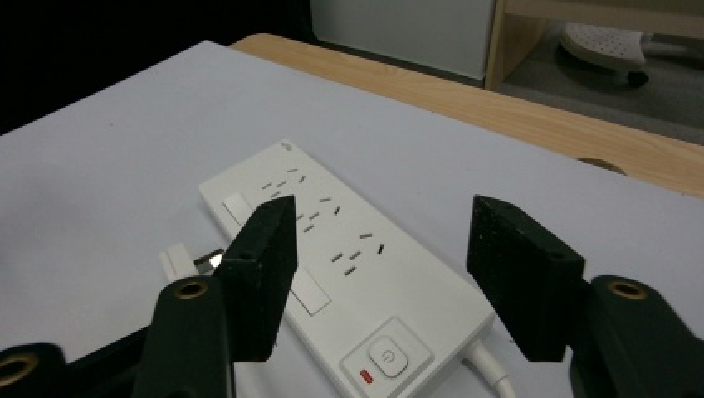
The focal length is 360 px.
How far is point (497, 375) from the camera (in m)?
0.173
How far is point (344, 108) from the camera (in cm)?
37.7
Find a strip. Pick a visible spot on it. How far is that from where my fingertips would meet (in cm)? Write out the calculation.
Where the fingertips would meet: pixel (379, 219), depth ≈ 11.2 cm
Strip: pixel (349, 249), depth ≈ 21.9 cm
Ahead = object depth − fingertip depth = 21.9 − 11.2 = 10.7 cm
Right of the fingertips ≈ -1.0 cm
Down from the fingertips ≈ 2.4 cm
Straight-line distance = √(ahead² + right² + down²) = √(10.7² + (-1.0)² + 2.4²) = 11.0 cm
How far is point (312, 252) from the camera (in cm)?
22.1
